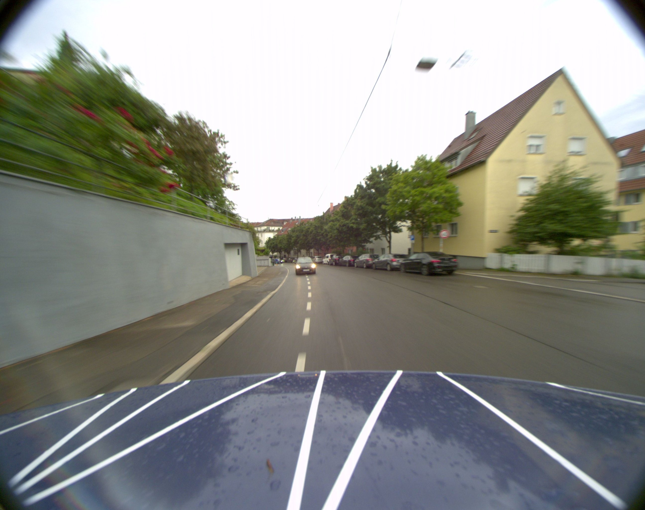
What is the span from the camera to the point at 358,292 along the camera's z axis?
30.9 ft

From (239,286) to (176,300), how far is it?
19.2 ft

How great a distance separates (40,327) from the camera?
11.5 ft

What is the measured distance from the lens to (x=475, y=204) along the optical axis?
640 inches

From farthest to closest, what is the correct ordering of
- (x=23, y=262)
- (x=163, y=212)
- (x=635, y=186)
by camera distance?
(x=635, y=186), (x=163, y=212), (x=23, y=262)

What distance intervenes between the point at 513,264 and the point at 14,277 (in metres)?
19.1

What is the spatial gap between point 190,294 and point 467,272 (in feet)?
52.7

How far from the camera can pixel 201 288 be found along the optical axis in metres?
8.18

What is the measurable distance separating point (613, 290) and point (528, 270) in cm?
463

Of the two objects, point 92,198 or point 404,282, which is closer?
point 92,198

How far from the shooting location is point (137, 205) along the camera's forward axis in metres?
6.30

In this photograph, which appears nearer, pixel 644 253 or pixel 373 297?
pixel 373 297

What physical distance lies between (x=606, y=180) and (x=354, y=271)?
62.8 ft

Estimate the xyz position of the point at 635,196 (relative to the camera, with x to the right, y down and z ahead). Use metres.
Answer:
(29.64, -5.75, 21.50)

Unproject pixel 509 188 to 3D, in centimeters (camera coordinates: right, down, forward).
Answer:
(1262, -466, 1537)

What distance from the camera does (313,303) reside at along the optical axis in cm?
782

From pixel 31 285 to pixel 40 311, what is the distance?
0.42 m

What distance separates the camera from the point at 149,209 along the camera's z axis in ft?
21.2

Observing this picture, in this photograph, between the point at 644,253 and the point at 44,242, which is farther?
the point at 644,253

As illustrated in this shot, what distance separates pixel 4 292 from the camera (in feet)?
10.3

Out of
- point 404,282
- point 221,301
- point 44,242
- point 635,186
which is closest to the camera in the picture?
point 44,242

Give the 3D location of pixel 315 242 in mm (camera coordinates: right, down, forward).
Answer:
(-1973, -3453, 51363)

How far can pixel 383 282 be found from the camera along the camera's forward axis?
11809mm
